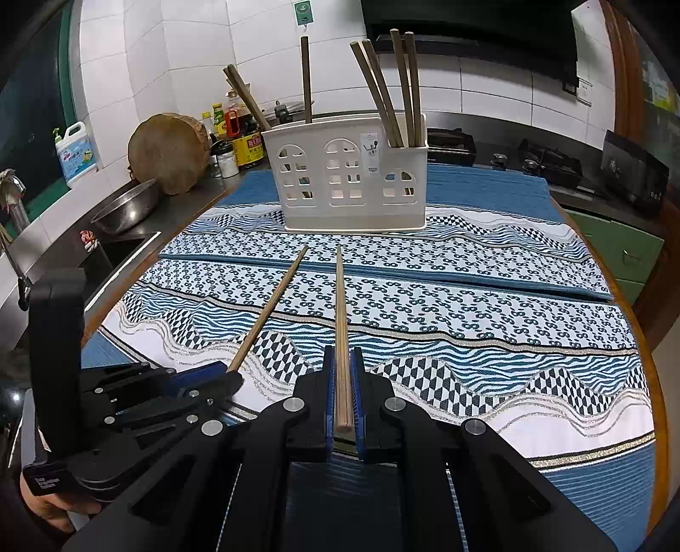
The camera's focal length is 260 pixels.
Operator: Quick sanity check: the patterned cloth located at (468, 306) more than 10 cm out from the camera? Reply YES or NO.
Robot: YES
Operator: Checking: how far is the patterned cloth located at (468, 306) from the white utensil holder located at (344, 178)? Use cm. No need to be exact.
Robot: 19 cm
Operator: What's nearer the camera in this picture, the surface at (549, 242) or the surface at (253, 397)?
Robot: The surface at (253, 397)
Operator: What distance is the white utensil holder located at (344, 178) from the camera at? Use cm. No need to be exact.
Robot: 28 cm
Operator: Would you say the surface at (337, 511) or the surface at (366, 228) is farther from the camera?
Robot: The surface at (366, 228)
